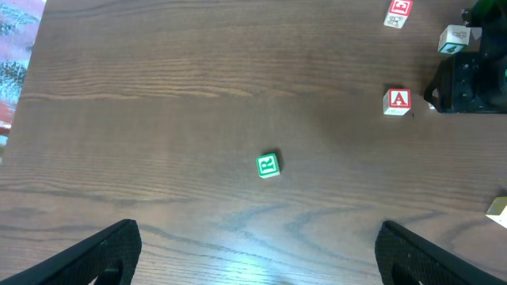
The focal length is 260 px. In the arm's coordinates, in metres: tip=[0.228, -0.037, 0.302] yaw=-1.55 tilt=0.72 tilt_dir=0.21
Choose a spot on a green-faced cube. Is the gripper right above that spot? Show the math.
Green-faced cube: pixel (268, 169)
Spot straight below the gripper: (286, 213)
Offset right in the image ≈ -0.026 m
Offset up in the image ≈ 0.066 m
Image right, in the arm's axes = (cos(yaw), sin(yaw)) = (cos(-1.55), sin(-1.55)) = (0.021, -1.000)
Image up, in the arm's axes = (-sin(yaw), cos(yaw)) = (1.000, 0.021)
Move = offset right × image right + offset up × image up = -0.026 × (0.021, -1.000) + 0.066 × (1.000, 0.021) = (0.065, 0.027) m
New position = tip + move = (0.228, -0.037) + (0.065, 0.027) = (0.293, -0.010) m
Distance to move = √(0.065² + 0.027²) = 0.070 m
Lined up (within 0.02 m)? 0.070 ≥ 0.02, so no
